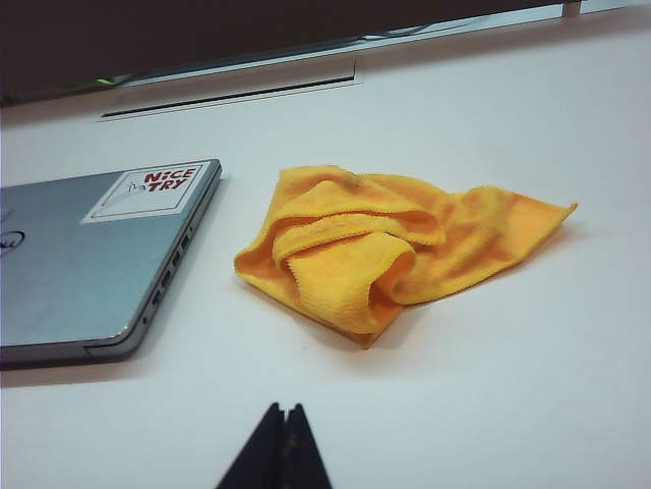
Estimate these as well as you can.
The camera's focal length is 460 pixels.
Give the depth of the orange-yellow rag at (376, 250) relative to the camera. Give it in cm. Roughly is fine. about 27 cm
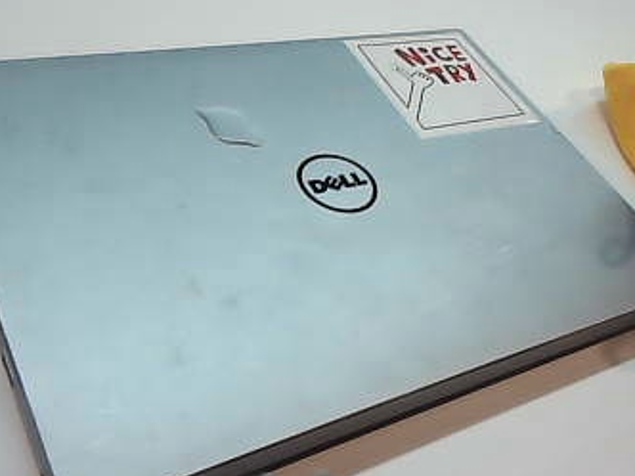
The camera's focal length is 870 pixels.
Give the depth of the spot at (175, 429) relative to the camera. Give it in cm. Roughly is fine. about 31 cm
